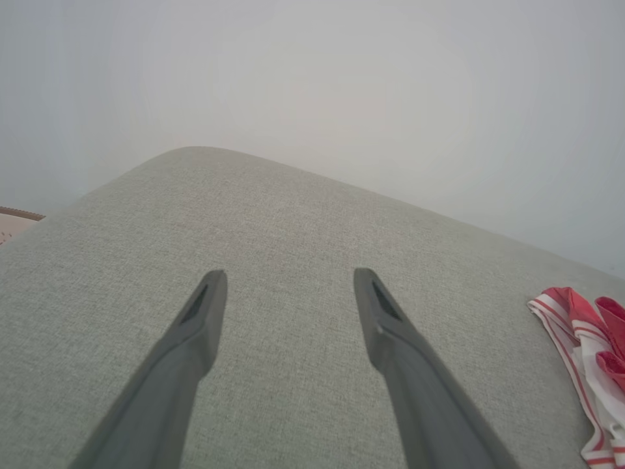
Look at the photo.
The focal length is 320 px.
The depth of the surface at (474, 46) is 47 cm.
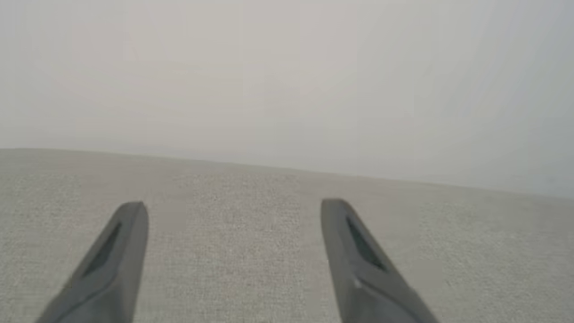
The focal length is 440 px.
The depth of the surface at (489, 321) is 28 cm.
